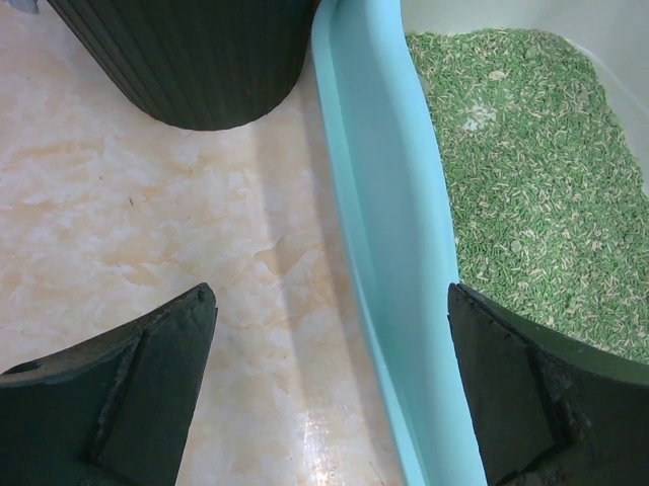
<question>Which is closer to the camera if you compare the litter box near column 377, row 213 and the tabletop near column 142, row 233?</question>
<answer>the litter box</answer>
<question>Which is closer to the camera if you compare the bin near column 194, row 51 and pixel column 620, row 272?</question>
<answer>the bin near column 194, row 51</answer>
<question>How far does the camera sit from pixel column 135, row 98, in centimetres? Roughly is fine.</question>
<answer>33 centimetres</answer>
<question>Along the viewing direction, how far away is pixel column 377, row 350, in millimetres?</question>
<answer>234 millimetres</answer>
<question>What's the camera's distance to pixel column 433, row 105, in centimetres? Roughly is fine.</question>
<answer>37 centimetres</answer>
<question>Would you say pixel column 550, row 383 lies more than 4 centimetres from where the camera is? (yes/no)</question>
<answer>yes</answer>
